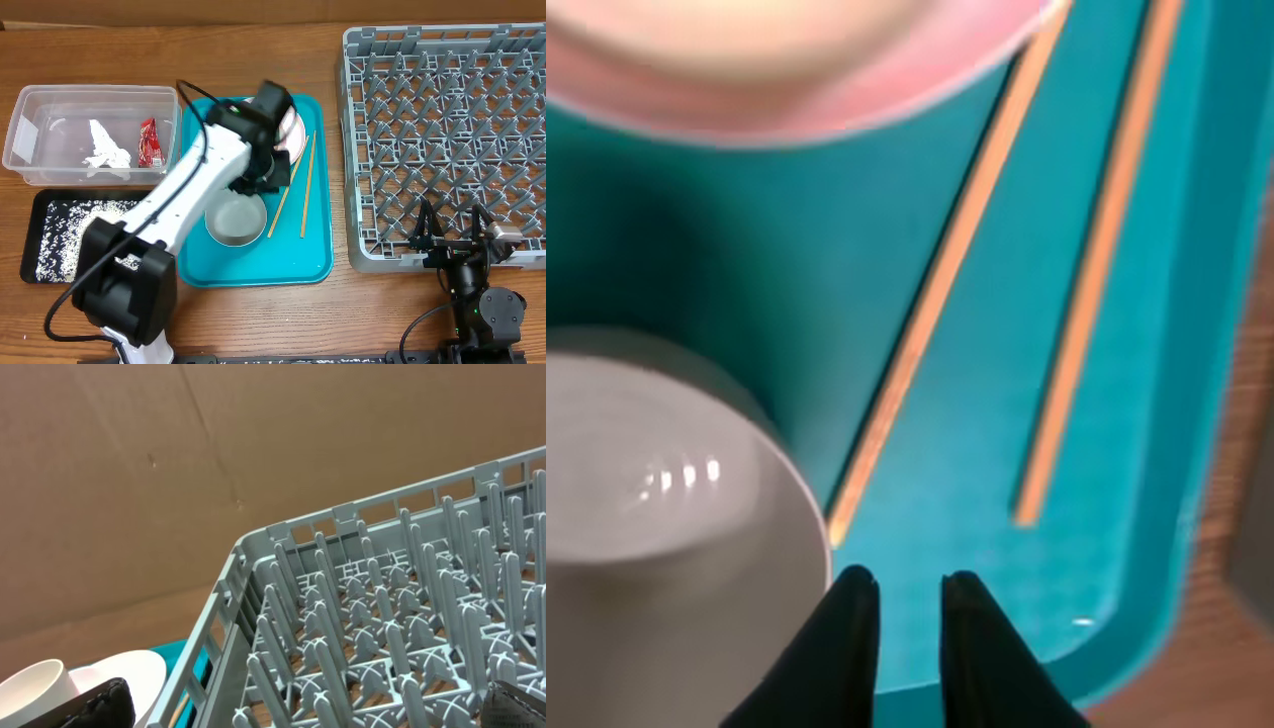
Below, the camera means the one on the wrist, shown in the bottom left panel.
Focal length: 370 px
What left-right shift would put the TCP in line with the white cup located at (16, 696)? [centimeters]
25.9 cm to the left

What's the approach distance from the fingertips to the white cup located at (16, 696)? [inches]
6.7 in

